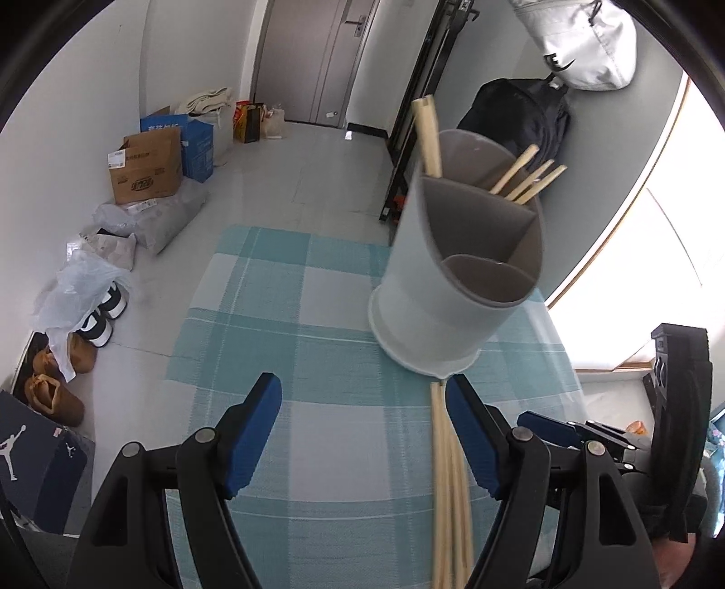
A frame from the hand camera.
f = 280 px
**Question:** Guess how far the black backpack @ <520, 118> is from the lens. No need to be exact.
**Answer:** The black backpack @ <520, 118> sits about 33 cm away.

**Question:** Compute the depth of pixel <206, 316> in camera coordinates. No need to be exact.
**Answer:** About 22 cm.

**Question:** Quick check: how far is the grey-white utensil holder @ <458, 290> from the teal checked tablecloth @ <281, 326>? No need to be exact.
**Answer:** That's roughly 15 cm.

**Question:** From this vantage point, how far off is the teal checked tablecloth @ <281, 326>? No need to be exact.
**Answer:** Approximately 23 cm.

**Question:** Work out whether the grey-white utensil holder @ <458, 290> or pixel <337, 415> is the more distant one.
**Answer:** Pixel <337, 415> is deeper.

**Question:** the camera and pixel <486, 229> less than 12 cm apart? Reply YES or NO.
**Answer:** NO

